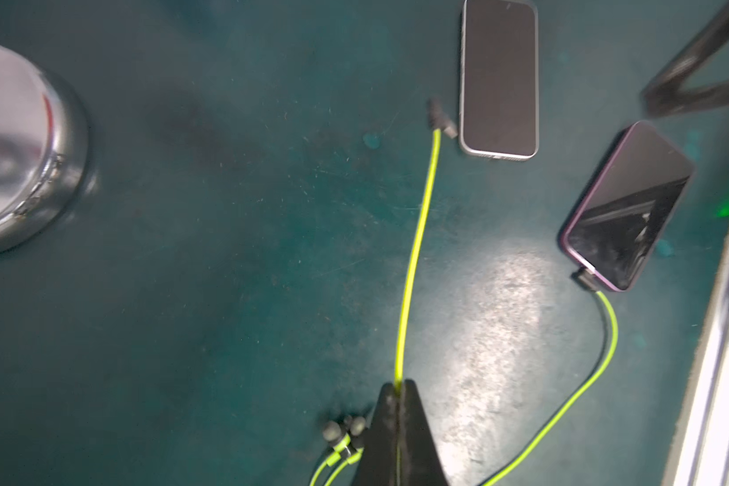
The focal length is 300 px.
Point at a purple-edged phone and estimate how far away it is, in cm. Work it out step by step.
Position in the image: (630, 208)
Opposite edges: (588, 184), (664, 227)
Apparent size = √((664 - 588)² + (227 - 184)²) = 87 px
Physical size ≈ 7.9 cm
Distance = focal length · physical size / apparent size = 300 · 7.9 / 87 = 27.2 cm
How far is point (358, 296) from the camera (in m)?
0.233
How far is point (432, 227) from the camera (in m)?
0.250
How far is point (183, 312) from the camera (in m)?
0.215
